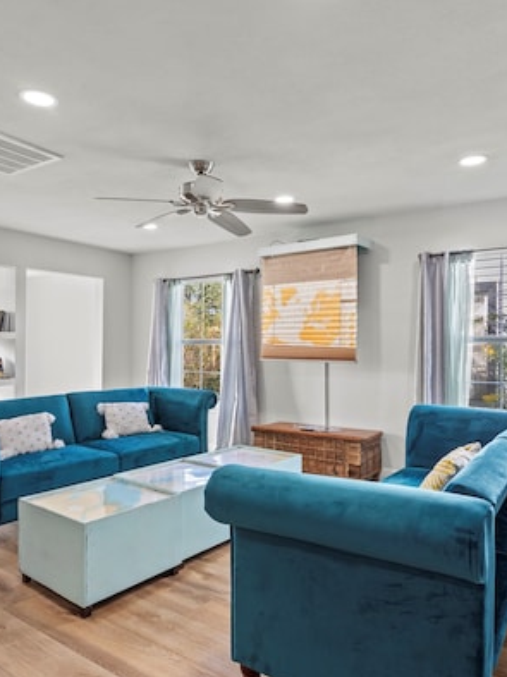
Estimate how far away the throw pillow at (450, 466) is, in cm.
232.8
